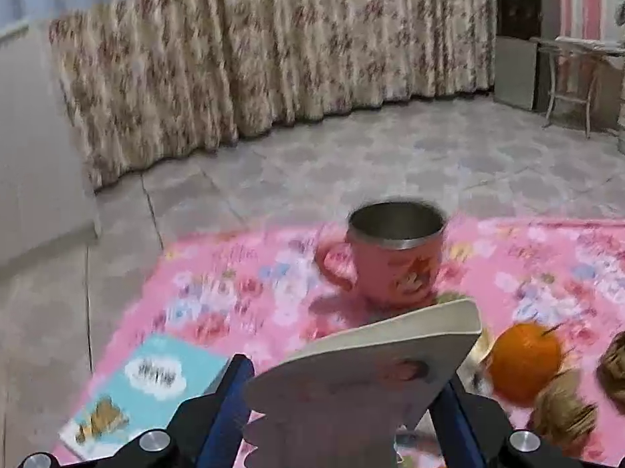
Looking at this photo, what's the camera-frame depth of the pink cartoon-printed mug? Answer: Depth: 12.0 in.
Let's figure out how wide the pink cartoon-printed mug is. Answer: Probably around 3.4 in.
